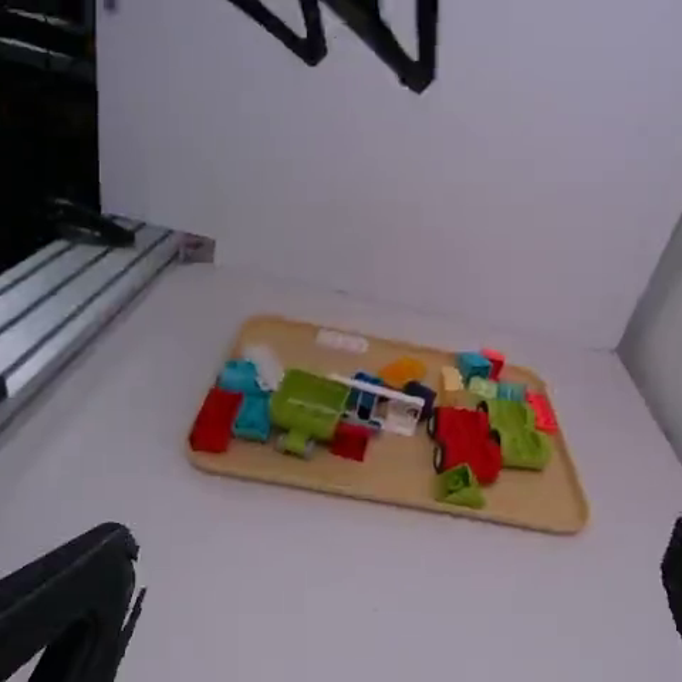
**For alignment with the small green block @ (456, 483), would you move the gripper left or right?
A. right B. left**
A. right

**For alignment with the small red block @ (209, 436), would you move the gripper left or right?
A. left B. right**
A. left

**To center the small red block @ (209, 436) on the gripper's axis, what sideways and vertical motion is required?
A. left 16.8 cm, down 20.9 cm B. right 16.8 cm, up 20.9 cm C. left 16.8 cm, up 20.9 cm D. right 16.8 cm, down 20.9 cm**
A. left 16.8 cm, down 20.9 cm

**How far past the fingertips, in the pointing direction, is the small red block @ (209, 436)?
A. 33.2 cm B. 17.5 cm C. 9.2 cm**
A. 33.2 cm

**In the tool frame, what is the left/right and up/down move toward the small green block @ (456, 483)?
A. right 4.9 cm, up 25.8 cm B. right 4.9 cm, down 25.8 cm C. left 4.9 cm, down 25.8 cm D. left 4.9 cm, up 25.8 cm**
B. right 4.9 cm, down 25.8 cm

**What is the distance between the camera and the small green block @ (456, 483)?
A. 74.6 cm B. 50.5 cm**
B. 50.5 cm

